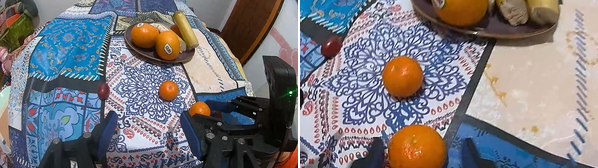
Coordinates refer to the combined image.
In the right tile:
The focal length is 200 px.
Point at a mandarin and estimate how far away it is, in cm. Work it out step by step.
Pixel: (402, 77)
Opposite edges: (382, 81), (423, 73)
Size in pixels = sqrt((423 - 382)**2 + (81 - 73)**2) = 42 px
Real size ~ 3.3 cm
Distance = focal length * real size / size in pixels = 200 * 3.3 / 42 = 15.7 cm
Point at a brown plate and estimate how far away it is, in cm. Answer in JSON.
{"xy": [521, 33], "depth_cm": 16.6}
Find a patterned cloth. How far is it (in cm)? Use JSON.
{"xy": [549, 88], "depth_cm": 15.0}
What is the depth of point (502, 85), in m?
0.156
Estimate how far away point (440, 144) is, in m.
0.119
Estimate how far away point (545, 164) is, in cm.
12.0
